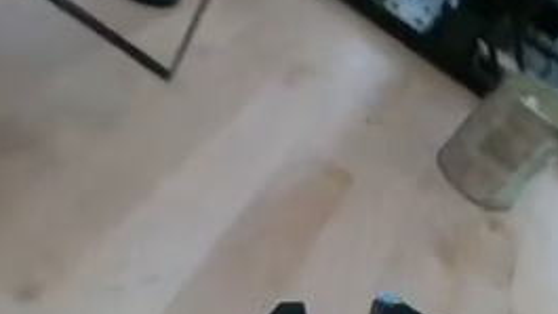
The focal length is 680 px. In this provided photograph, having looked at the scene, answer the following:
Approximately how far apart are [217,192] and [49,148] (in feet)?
0.331

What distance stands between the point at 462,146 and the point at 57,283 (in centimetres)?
36.3

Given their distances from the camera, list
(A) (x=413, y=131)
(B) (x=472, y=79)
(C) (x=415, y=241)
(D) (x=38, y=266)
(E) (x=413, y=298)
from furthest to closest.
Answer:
(B) (x=472, y=79)
(A) (x=413, y=131)
(C) (x=415, y=241)
(E) (x=413, y=298)
(D) (x=38, y=266)

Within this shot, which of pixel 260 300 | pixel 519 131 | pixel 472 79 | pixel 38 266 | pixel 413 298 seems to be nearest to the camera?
pixel 38 266

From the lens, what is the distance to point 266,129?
490 mm

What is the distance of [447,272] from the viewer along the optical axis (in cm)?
46.7

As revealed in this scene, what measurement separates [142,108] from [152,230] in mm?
104

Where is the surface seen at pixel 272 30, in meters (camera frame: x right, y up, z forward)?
(-0.006, 0.111, 0.613)

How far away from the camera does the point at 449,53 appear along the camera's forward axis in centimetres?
73.6

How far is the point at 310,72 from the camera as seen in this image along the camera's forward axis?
0.588 metres

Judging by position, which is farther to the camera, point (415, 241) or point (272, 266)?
point (415, 241)

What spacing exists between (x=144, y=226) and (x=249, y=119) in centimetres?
15.1

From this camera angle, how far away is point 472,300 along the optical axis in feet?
1.502

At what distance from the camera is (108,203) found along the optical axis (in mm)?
361

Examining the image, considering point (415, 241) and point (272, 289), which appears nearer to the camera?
point (272, 289)

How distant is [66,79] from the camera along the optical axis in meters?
0.421

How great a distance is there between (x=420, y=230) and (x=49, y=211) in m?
0.265

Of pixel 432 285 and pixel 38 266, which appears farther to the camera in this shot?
pixel 432 285

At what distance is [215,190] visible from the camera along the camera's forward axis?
41.3 cm

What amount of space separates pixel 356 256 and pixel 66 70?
21.7cm

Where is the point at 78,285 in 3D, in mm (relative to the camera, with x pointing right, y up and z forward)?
(-94, -60, 313)

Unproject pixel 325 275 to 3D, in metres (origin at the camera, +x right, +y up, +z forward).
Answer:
(0.027, -0.071, 0.403)

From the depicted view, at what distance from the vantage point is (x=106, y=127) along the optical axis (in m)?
0.406
